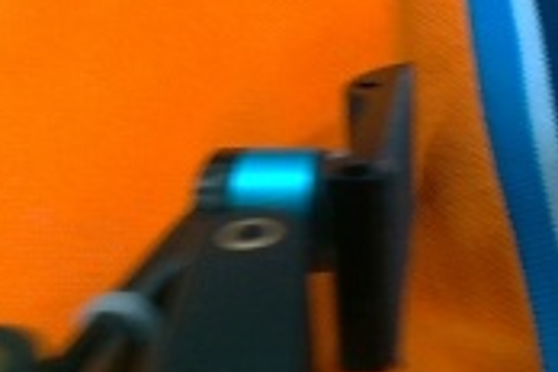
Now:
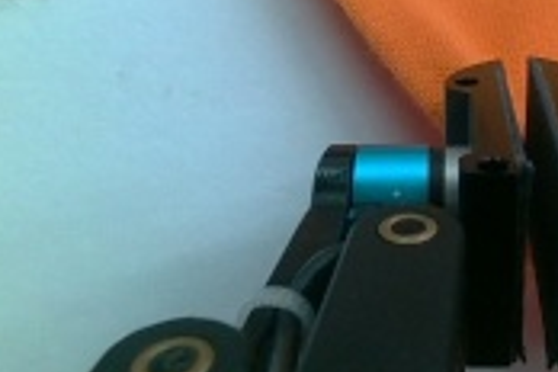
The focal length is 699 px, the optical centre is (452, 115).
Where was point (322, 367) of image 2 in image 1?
on the gripper
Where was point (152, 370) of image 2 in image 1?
on the gripper
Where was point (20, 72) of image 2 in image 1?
out of view
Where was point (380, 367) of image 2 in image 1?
on the gripper
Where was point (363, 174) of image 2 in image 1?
on the gripper
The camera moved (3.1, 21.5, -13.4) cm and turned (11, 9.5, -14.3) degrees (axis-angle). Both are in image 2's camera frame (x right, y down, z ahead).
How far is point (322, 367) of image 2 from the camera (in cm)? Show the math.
In image 1: it moves with the camera, so can't triangulate
Estimated depth ≈ 5.5 cm
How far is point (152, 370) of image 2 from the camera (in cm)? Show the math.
In image 1: it moves with the camera, so can't triangulate
Estimated depth ≈ 5.8 cm
